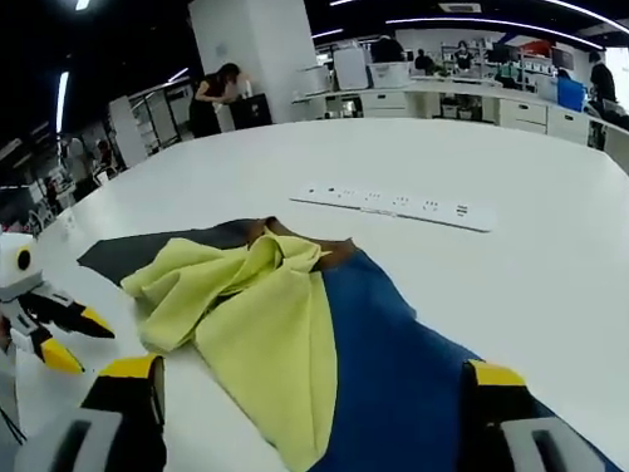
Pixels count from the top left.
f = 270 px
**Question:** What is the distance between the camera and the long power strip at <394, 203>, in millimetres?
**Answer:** approx. 348 mm

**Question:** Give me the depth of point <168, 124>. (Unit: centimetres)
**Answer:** approx. 498.6 cm

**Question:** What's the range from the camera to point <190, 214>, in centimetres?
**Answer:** approx. 46.8 cm

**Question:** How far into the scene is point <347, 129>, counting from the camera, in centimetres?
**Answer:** approx. 77.4 cm

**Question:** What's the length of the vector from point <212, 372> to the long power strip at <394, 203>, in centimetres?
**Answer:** approx. 29.6 cm

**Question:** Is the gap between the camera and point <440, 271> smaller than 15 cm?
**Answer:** no

